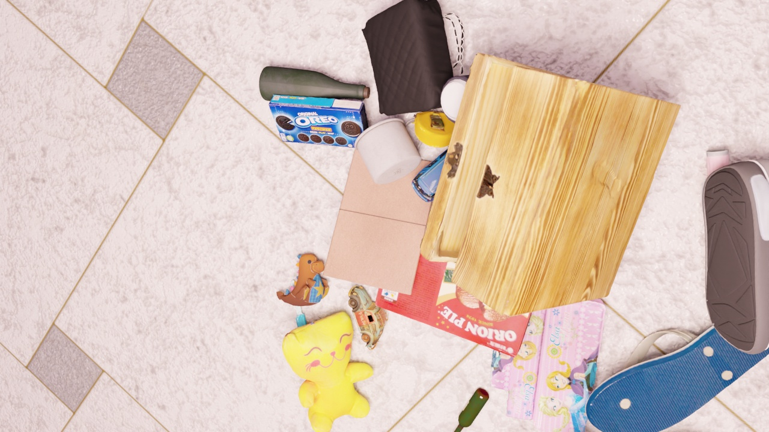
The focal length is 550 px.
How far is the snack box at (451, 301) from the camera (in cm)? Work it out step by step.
Endpoints: (378, 290), (521, 343)
Real size ≈ 23.8 cm
Size in the image = √((521 - 378)² + (343 - 290)²) = 153 px
Depth = focal length · real size / size in the image = 550 · 23.8 / 153 = 85.6 cm
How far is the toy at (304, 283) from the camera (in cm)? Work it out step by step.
Endpoints: (314, 254), (286, 303)
Real size ≈ 9.7 cm
Size in the image = √((314 - 286)² + (303 - 254)²) = 56 px
Depth = focal length · real size / size in the image = 550 · 9.7 / 56 = 95.3 cm
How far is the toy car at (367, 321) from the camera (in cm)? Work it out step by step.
Endpoints: (352, 286), (375, 346)
Real size ≈ 10.8 cm
Size in the image = √((375 - 352)² + (346 - 286)²) = 64 px
Depth = focal length · real size / size in the image = 550 · 10.8 / 64 = 92.8 cm
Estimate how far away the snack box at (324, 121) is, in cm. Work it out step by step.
Endpoints: (273, 118), (368, 125)
Real size ≈ 14.9 cm
Size in the image = √((368 - 273)² + (125 - 118)²) = 95 px
Depth = focal length · real size / size in the image = 550 · 14.9 / 95 = 86.3 cm
